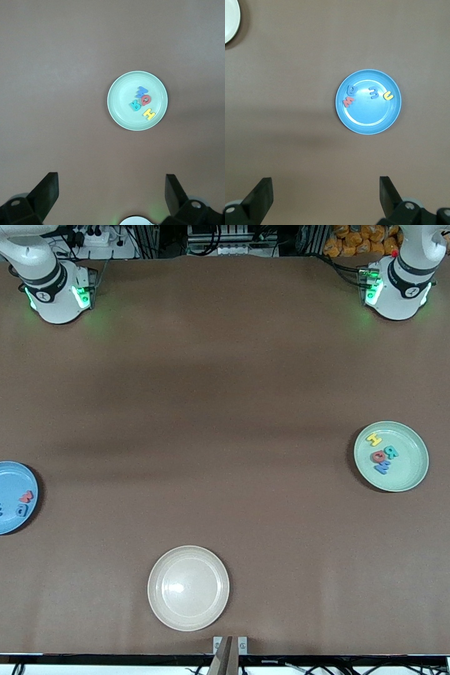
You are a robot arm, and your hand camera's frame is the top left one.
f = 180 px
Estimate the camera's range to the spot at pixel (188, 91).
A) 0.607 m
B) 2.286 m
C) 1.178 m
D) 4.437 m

A

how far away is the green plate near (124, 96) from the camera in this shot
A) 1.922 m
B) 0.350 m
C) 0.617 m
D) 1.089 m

C

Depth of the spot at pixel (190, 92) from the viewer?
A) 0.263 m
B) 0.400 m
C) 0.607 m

C

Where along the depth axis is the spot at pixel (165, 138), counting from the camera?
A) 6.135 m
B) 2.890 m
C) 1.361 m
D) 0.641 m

D

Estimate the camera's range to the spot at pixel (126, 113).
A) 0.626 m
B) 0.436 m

A

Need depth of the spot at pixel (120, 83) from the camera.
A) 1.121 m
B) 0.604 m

B

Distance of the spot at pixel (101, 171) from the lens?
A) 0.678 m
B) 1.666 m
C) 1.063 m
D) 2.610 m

A

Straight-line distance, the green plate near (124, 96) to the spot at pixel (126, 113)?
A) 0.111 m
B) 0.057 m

B

